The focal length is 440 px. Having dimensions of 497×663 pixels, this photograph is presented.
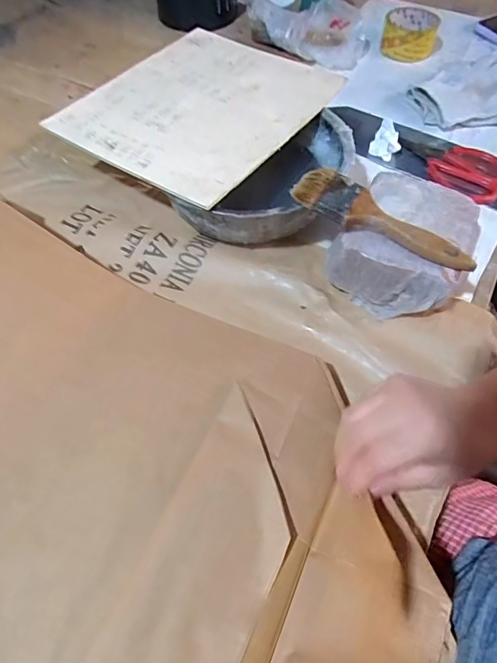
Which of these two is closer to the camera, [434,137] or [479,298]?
[479,298]

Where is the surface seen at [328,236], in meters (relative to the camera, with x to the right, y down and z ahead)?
(0.091, -0.107, 0.501)

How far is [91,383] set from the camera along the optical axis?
360 mm

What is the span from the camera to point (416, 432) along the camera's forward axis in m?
0.283

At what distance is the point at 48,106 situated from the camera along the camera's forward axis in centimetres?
67.3

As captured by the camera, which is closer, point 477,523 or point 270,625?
point 270,625

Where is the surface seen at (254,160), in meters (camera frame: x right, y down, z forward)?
(0.006, -0.176, 0.452)

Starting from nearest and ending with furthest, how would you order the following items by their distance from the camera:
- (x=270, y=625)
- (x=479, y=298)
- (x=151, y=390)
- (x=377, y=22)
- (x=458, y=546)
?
(x=270, y=625), (x=151, y=390), (x=458, y=546), (x=479, y=298), (x=377, y=22)

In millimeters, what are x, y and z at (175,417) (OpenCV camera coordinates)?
(-57, 66, 341)

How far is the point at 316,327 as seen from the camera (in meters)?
0.439

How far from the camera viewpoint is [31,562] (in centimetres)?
28.9

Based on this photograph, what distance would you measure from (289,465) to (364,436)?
0.199 feet

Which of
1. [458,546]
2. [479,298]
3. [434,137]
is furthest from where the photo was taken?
[434,137]

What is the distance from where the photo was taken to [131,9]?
0.878m

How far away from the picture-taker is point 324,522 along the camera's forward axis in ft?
1.021

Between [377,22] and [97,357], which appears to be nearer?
[97,357]

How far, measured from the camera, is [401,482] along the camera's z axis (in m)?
0.294

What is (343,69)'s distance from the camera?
0.746 m

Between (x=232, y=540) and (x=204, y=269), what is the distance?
28.1cm

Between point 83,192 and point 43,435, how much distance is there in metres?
0.339

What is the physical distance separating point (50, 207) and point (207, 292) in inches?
9.27

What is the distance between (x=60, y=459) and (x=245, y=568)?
0.512ft

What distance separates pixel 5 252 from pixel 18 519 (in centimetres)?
24.4
